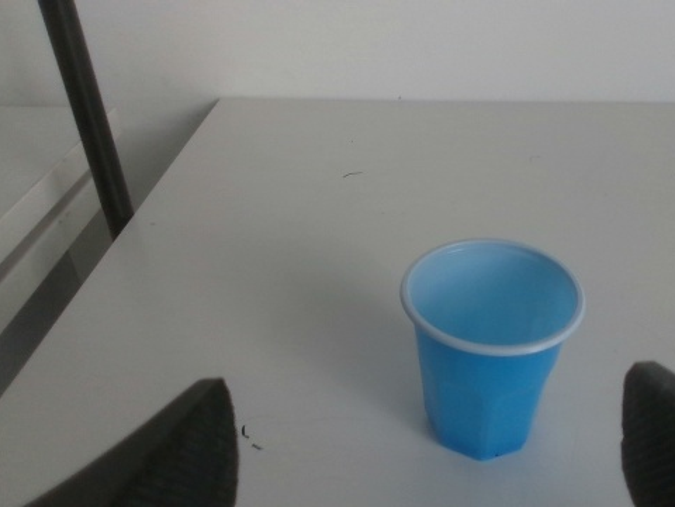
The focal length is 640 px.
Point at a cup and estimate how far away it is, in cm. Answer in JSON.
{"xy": [492, 303], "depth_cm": 30.5}
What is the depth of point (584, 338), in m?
0.35
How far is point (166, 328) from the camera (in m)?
0.36
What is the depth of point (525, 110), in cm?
62.6
